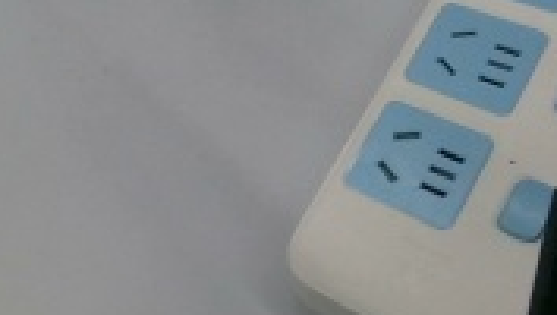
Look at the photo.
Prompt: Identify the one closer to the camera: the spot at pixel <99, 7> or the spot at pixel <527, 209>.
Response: spot at pixel <527, 209>

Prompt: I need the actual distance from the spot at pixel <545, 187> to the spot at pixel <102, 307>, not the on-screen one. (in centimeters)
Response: 14.5

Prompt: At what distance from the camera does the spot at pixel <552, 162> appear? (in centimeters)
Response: 21.6

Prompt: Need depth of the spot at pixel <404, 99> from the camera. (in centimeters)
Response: 22.9

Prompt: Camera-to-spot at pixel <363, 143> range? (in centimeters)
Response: 22.3

